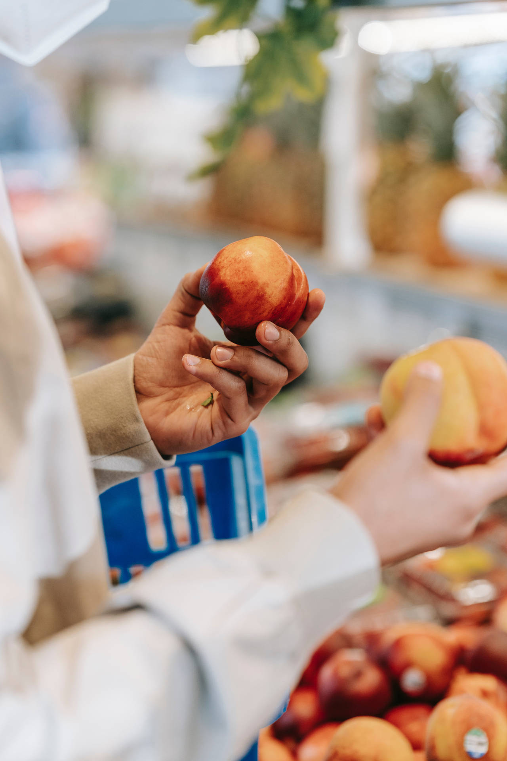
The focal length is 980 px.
1. Estimate how far the spot at pixel (77, 482) lies from the red nectarine near (253, 287) in the physical scene. In cm, please.
about 19.6 centimetres
2. Would you say the spot at pixel (492, 652) is behind the spot at pixel (268, 346), depth-wise, from the camera's view? (yes/no)
yes
3. camera to the red nectarine near (253, 287) distance pls
In cm, please.
about 64.2 centimetres
4. What's the as-the-crow-flies distance from the spot at pixel (496, 646) to the spot at pixel (268, 346)? In cm, please.
about 37.4 centimetres
5. Say whether the spot at pixel (496, 646) is located less than 50 centimetres from the camera that shot this. (yes/no)
no
6. what depth is the spot at pixel (77, 482) at
In cm, please.
about 51.2 centimetres
